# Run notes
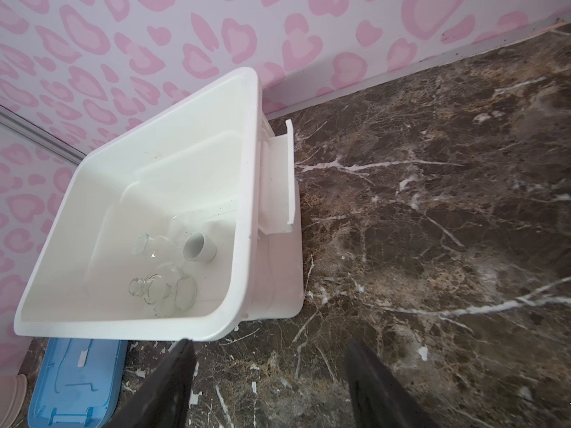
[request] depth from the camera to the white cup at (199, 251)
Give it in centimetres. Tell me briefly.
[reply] Depth: 36.2 centimetres.
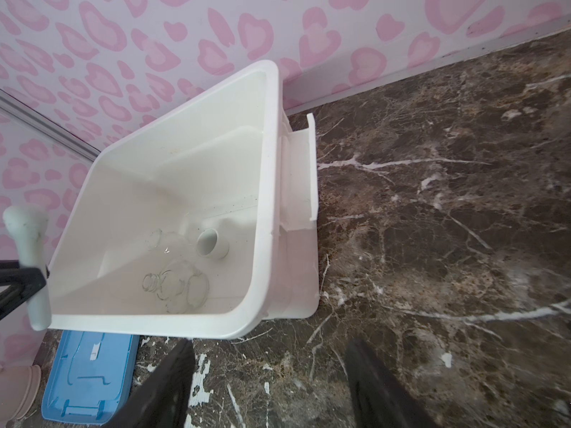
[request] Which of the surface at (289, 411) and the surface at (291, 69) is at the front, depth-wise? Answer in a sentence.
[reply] I'd say the surface at (289, 411).
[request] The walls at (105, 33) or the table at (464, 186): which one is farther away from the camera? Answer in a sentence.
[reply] The walls lie farther out.
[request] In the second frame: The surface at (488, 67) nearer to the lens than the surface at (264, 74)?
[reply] No
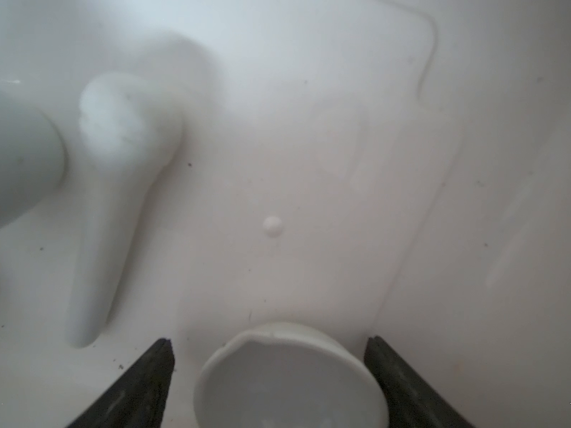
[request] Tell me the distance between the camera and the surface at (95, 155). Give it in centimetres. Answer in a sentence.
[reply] Its depth is about 6.5 centimetres.
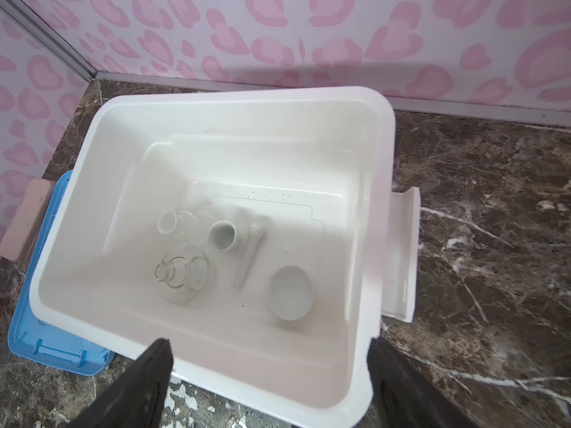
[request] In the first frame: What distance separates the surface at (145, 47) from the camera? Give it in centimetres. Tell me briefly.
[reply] Roughly 39.6 centimetres from the viewpoint.
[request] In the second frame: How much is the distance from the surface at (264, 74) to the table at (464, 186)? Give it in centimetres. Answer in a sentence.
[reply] It comes to 24.0 centimetres.
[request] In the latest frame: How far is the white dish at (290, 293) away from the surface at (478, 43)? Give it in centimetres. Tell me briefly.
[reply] Just about 36.3 centimetres.
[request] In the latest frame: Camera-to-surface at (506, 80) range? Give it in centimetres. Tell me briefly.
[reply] 33.5 centimetres, roughly.
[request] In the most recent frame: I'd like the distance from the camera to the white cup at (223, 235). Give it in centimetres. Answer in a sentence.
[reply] The depth is 34.5 centimetres.
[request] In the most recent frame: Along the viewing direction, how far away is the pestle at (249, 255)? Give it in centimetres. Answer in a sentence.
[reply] The pestle at (249, 255) sits about 35.4 centimetres away.
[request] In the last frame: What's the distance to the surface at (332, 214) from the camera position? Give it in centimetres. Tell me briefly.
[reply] Depth: 35.3 centimetres.
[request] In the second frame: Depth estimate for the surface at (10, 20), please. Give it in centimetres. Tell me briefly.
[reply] 38.6 centimetres.
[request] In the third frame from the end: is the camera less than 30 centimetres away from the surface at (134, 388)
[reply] No
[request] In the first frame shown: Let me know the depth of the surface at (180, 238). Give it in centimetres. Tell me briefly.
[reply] Roughly 43.2 centimetres.
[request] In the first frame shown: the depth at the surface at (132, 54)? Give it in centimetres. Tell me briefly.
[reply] Maybe 40.7 centimetres.
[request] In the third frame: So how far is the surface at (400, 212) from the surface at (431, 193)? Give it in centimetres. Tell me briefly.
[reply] Close to 1.1 centimetres.
